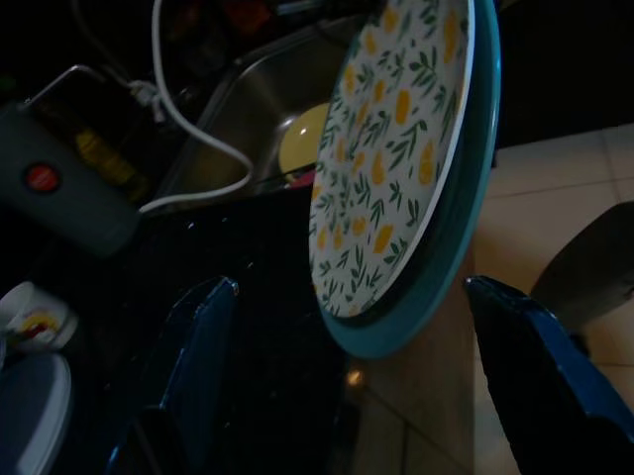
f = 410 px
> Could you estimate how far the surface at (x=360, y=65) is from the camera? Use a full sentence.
The estimated depth of the surface at (x=360, y=65) from the camera is 10.9 in.
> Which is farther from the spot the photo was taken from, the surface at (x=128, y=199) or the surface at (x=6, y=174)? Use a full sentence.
Given the surface at (x=128, y=199) and the surface at (x=6, y=174), the farther one from the lens is the surface at (x=128, y=199).
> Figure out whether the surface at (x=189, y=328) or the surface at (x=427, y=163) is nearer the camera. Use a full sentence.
Of the surface at (x=427, y=163) and the surface at (x=189, y=328), the one in front from the camera's view is the surface at (x=189, y=328).
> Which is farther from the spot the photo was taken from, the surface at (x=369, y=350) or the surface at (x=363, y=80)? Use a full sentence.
When the surface at (x=369, y=350) and the surface at (x=363, y=80) are compared by camera distance, the farther is the surface at (x=363, y=80).
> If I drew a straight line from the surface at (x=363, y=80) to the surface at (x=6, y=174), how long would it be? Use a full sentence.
The surface at (x=6, y=174) lies at a distance from the surface at (x=363, y=80) of about 20.4 in.
